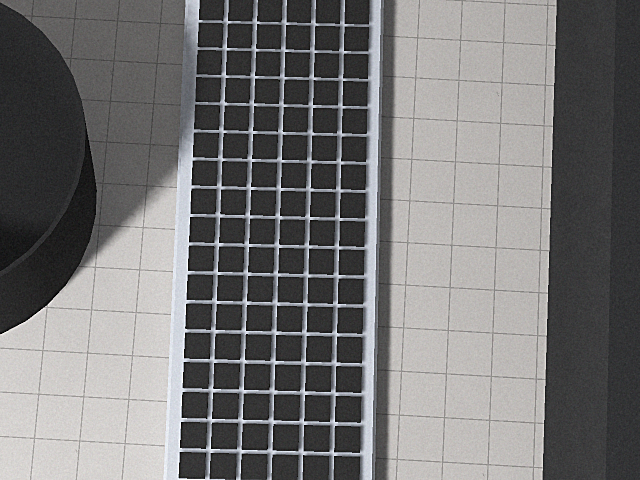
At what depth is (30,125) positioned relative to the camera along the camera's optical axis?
4.973 ft

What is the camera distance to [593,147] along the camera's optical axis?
1.26 meters

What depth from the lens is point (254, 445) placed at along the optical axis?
144.1 cm

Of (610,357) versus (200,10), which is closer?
(610,357)

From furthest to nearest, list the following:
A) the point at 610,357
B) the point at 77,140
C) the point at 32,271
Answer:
the point at 77,140 → the point at 32,271 → the point at 610,357

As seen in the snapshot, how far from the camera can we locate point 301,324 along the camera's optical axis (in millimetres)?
1464

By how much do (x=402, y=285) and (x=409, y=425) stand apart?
91 millimetres

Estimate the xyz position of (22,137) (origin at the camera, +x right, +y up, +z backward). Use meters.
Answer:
(-0.192, 0.066, -1.513)

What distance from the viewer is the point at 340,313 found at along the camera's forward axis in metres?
1.47

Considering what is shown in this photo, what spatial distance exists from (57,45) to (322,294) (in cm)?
24.7

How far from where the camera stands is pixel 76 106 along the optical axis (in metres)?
1.42

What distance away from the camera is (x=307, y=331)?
146.3cm

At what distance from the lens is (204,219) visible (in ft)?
4.87

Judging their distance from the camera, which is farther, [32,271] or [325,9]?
[325,9]

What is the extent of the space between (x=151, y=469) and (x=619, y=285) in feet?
1.35

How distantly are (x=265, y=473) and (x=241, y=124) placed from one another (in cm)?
22.8

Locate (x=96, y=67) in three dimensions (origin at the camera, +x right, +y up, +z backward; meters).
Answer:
(-0.146, 0.113, -1.533)
